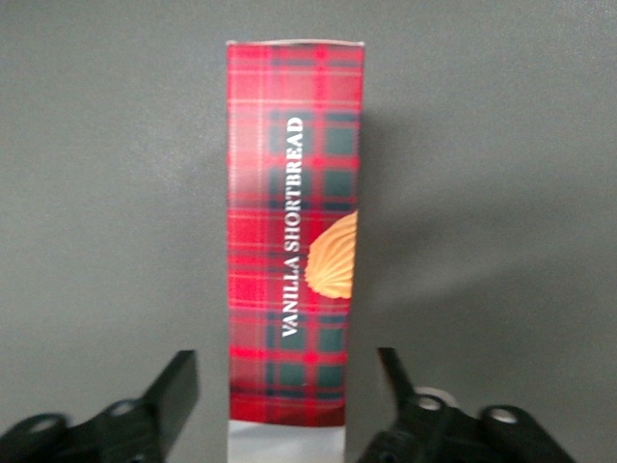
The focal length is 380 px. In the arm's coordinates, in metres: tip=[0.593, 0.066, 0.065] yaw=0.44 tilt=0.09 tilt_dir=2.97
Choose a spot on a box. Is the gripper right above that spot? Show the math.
Box: at (295, 241)
Spot straight below the gripper: (283, 356)
Offset right in the picture ≈ 0.011 m
Offset up in the picture ≈ 0.056 m
Picture right, in the arm's axes = (cos(yaw), sin(yaw)) = (cos(0.44), sin(0.44)) = (0.905, 0.426)
Picture up, in the arm's axes = (-sin(yaw), cos(yaw)) = (-0.426, 0.905)
Move = offset right × picture right + offset up × picture up = 0.011 × (0.905, 0.426) + 0.056 × (-0.426, 0.905) = (-0.014, 0.055) m
New position = tip + move = (0.593, 0.066) + (-0.014, 0.055) = (0.579, 0.121) m
Length of the move = √((-0.014)² + 0.055²) = 0.057 m
Lined up (within 0.02 m)? 0.057 ≥ 0.02, so no
